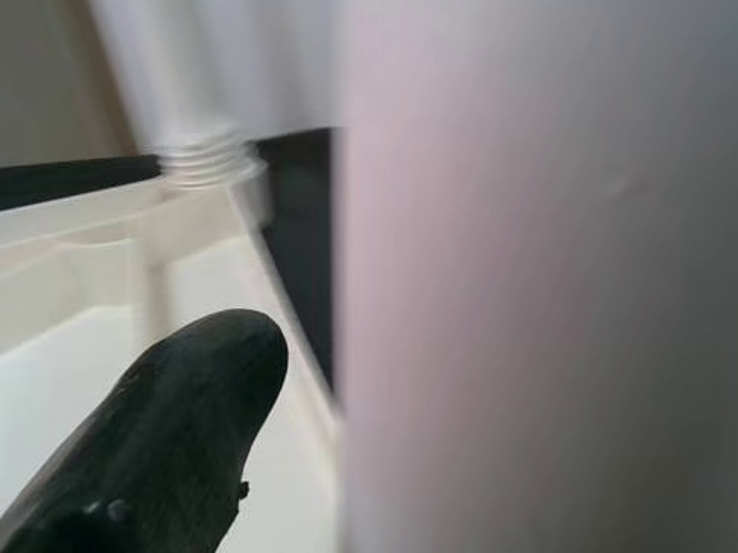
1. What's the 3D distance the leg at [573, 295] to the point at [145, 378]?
4.9 cm
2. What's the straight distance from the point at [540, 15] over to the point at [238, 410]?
5.8 cm
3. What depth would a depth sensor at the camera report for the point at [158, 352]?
7.8 cm
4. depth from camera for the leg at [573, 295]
6.0 cm
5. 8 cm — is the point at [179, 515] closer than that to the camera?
yes
